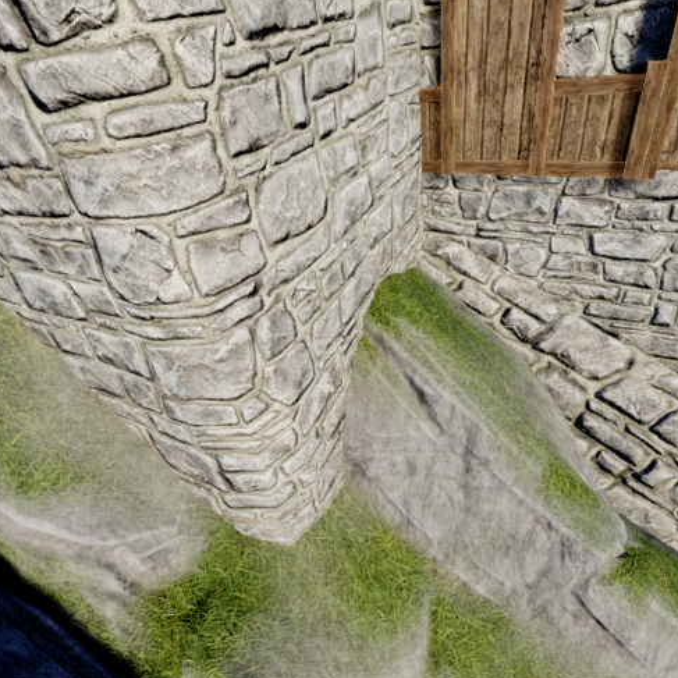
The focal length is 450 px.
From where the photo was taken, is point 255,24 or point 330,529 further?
point 330,529

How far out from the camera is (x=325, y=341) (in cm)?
418

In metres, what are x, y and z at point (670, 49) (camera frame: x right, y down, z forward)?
(2.99, -2.63, 3.93)

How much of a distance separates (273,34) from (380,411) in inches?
142

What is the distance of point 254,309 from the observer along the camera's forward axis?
3176mm

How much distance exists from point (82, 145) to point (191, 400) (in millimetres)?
1944

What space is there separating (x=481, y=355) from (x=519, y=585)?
240cm

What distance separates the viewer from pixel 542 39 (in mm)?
4273

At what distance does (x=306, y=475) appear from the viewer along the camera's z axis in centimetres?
446

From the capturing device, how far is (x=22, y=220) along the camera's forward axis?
294 centimetres

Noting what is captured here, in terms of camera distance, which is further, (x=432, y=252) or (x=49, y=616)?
(x=432, y=252)

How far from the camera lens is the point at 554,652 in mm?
4910

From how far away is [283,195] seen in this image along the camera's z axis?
3.13m

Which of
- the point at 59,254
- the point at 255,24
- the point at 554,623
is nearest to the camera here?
the point at 255,24

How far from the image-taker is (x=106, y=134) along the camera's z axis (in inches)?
87.3

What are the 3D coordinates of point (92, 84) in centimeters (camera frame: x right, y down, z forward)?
(-122, -126, 207)

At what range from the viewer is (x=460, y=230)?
5988 millimetres

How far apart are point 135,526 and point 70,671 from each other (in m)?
1.08

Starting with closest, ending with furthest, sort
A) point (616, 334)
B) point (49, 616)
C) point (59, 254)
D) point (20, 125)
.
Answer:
point (20, 125)
point (59, 254)
point (49, 616)
point (616, 334)

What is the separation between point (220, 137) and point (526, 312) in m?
4.96

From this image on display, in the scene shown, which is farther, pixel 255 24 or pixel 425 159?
pixel 425 159

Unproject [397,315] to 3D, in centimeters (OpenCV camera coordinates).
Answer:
(63, -28, 485)

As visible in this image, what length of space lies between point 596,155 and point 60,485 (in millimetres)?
6247
